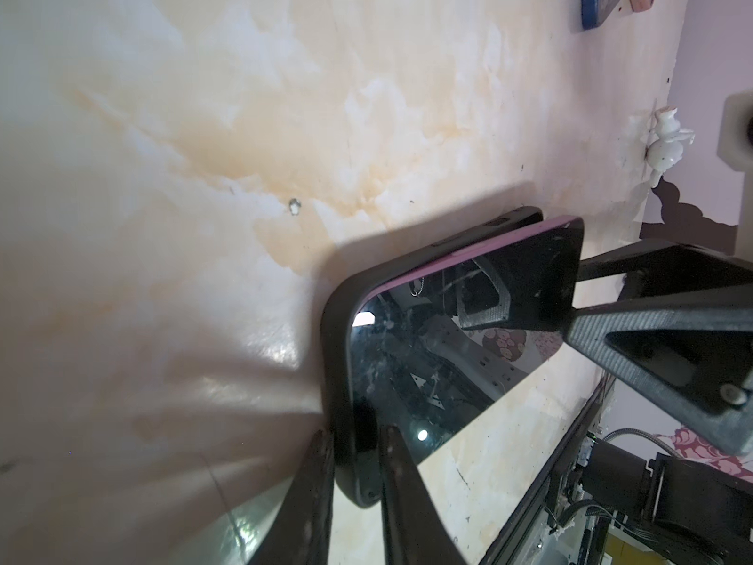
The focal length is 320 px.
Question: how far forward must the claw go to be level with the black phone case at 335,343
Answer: 5 millimeters

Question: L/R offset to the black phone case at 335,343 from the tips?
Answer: 4 millimeters to the left

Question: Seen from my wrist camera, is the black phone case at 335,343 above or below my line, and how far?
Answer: 34 millimeters up

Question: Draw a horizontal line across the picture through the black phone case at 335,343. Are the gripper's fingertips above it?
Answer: no

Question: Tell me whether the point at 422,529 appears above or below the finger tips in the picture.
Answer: below

